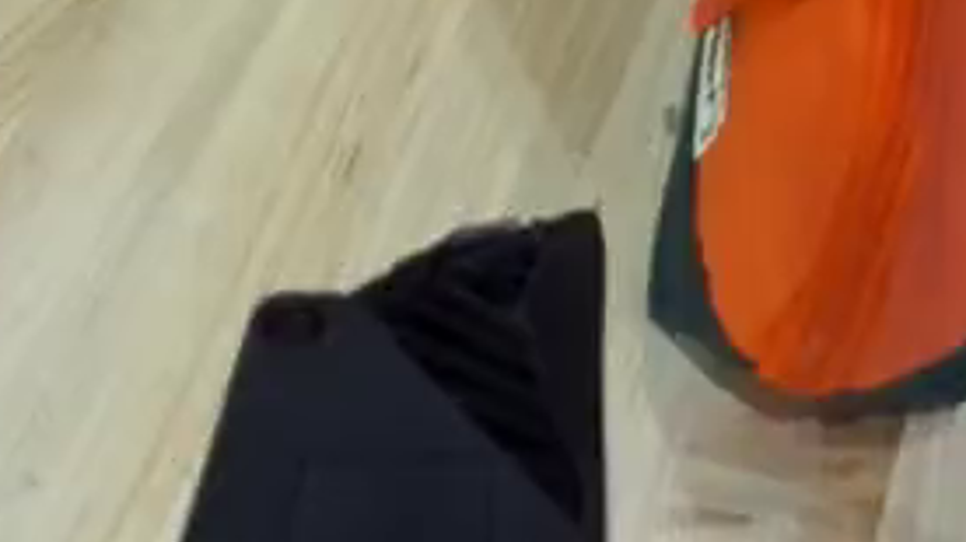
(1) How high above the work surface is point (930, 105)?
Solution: 0.083 m.
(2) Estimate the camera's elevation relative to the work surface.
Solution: 0.285 m.
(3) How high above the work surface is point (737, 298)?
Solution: 0.037 m.
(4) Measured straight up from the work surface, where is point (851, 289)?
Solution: 0.060 m.
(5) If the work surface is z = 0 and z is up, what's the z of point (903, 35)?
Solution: 0.092 m.
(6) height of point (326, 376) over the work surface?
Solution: 0.172 m.
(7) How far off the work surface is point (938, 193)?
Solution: 0.070 m.
